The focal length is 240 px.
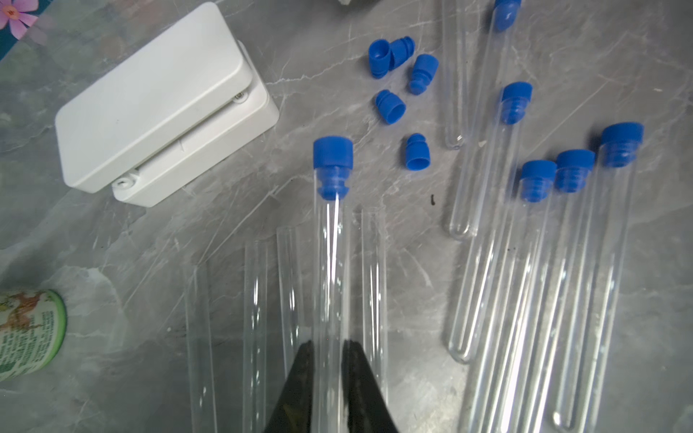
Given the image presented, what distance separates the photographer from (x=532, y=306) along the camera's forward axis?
0.138 meters

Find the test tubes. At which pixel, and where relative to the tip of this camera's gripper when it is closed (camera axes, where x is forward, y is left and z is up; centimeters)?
[591, 299], offset (3.8, -14.0, 0.8)

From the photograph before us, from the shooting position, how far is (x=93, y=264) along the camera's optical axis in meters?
0.210

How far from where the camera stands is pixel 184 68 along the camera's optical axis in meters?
0.153

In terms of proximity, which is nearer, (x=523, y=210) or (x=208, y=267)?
(x=523, y=210)

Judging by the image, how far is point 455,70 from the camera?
17.2 cm

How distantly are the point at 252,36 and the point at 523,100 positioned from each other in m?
0.220

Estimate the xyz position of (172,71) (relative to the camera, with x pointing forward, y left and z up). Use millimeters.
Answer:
(156, 105, 88)

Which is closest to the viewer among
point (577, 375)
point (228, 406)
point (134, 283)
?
point (577, 375)

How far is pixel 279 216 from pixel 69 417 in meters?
0.222

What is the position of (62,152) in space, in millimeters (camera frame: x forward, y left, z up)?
(164, 186, 42)

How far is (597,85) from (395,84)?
0.124 metres

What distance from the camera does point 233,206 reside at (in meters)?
0.191

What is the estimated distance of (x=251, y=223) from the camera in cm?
18.5

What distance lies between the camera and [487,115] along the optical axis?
0.532 feet

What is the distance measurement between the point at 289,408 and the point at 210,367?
5.60 inches

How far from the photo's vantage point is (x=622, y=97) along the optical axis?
0.147 meters

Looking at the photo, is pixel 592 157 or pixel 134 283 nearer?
pixel 592 157
